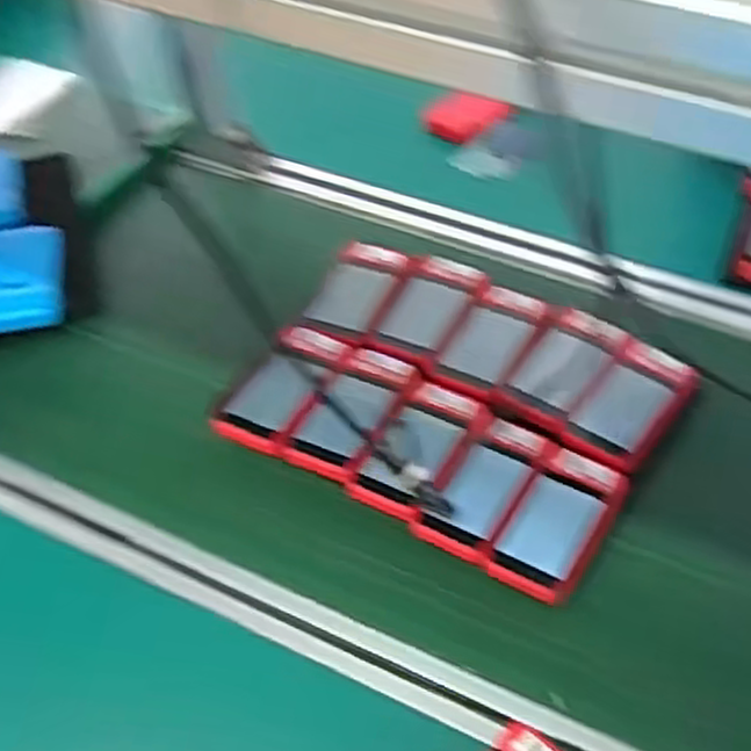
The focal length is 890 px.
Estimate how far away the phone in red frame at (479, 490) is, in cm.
68.4
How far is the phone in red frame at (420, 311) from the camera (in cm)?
80.1
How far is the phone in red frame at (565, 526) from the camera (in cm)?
67.0
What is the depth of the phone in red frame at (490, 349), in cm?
77.1
